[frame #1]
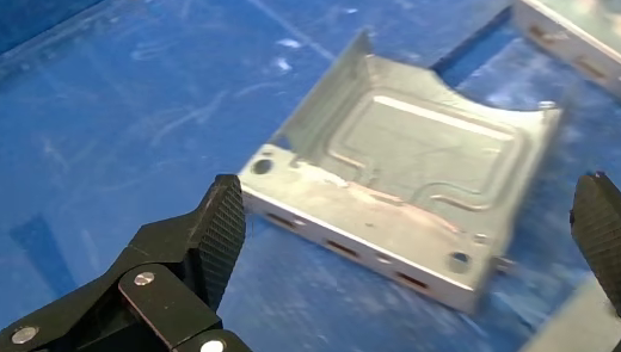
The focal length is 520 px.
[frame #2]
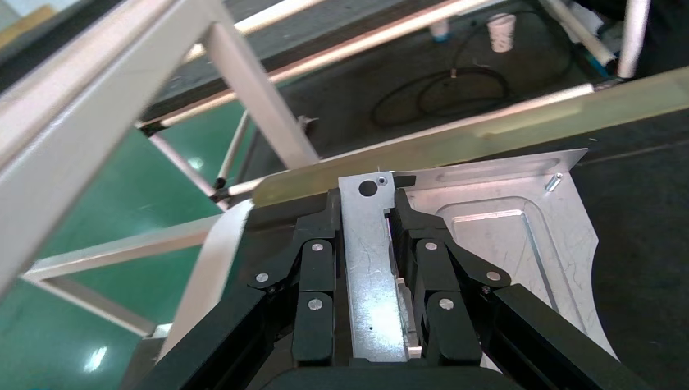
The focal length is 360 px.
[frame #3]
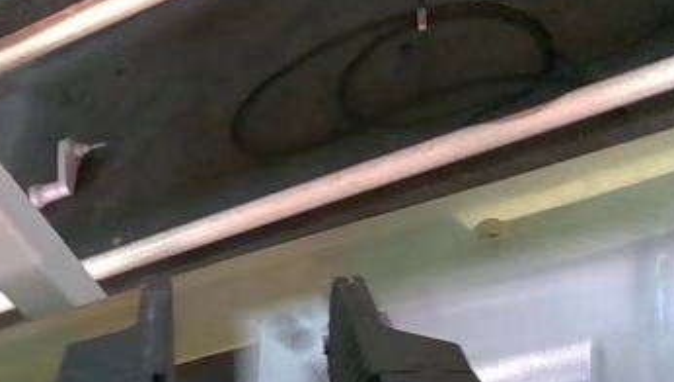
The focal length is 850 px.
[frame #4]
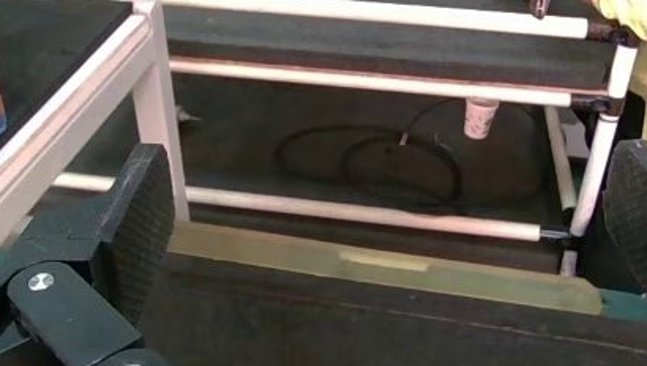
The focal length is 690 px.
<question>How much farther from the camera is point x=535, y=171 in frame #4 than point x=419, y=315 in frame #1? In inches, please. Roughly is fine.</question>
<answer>47 inches.</answer>
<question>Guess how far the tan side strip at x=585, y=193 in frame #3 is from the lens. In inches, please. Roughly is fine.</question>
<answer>11 inches.</answer>
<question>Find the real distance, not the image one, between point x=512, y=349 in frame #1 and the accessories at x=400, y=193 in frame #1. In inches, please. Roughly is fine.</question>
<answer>3 inches.</answer>
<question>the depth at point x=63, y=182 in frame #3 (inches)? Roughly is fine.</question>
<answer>43 inches.</answer>
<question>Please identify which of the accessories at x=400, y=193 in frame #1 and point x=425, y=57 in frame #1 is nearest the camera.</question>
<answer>The accessories at x=400, y=193 in frame #1.</answer>
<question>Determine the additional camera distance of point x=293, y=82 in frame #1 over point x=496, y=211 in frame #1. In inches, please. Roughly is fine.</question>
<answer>3 inches.</answer>
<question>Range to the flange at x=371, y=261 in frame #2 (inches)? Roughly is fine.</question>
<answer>6 inches.</answer>
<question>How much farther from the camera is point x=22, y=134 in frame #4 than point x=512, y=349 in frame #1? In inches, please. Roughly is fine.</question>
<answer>10 inches.</answer>
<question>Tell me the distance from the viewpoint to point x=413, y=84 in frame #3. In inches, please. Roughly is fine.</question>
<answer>41 inches.</answer>
